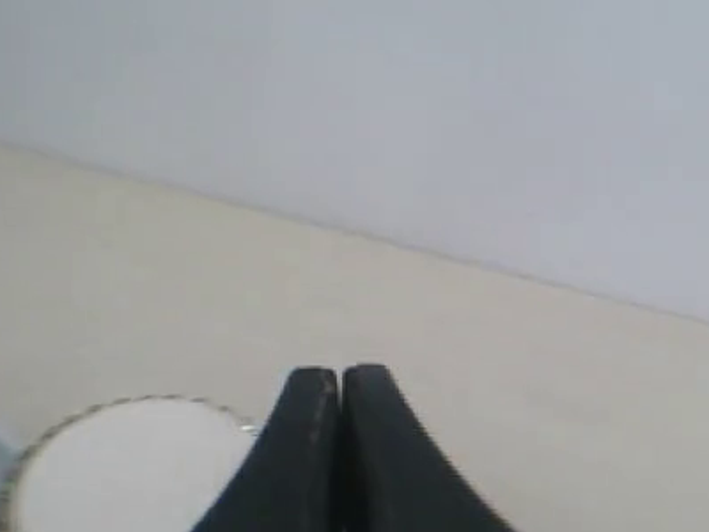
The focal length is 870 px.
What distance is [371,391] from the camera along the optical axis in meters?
0.11

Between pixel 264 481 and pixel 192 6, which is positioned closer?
pixel 264 481

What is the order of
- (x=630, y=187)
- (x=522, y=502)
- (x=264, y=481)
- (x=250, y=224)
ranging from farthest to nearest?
1. (x=250, y=224)
2. (x=630, y=187)
3. (x=522, y=502)
4. (x=264, y=481)

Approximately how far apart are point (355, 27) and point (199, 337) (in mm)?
249

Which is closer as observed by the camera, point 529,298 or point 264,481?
point 264,481

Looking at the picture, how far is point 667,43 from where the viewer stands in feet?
1.84

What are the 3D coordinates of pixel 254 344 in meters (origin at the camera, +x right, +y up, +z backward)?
(-0.071, -0.055, -0.620)

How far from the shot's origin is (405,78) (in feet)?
2.08

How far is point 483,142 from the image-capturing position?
647 millimetres

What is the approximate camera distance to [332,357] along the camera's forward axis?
0.62 m

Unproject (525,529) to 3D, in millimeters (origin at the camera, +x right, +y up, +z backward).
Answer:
(95, -146, -510)

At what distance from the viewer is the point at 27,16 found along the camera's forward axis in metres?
0.71

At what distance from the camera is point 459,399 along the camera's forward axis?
59.4 cm

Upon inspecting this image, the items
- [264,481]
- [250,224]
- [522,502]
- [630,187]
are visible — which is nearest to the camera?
[264,481]

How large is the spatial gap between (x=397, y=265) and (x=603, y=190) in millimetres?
174

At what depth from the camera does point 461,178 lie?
26.44 inches

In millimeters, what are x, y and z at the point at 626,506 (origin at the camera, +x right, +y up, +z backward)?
(158, -139, -532)

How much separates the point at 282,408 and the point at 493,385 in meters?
0.52

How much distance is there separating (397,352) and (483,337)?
0.07m

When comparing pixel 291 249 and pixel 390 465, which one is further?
pixel 291 249

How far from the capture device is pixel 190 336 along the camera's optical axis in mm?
620

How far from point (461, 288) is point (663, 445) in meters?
0.19

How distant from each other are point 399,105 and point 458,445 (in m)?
0.25
